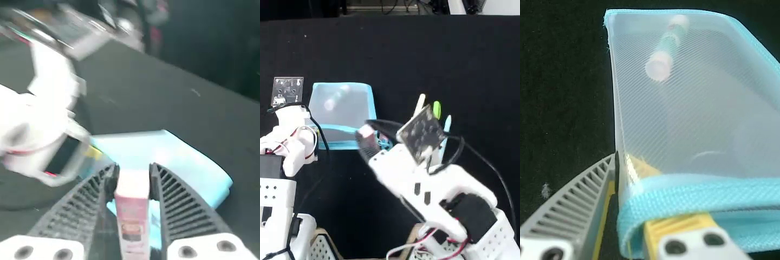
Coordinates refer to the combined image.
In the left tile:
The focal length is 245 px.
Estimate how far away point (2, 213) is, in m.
0.32
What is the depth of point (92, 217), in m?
0.09
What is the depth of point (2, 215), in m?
0.32
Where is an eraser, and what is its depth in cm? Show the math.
Position in the image: (132, 212)
Opposite edges: (116, 214), (149, 214)
Size in pixels = 149 − 116 = 33 px
Real size ≈ 1.7 cm
Depth = focal length × real size ÷ size in pixels = 245 × 1.7 ÷ 33 = 12.6 cm
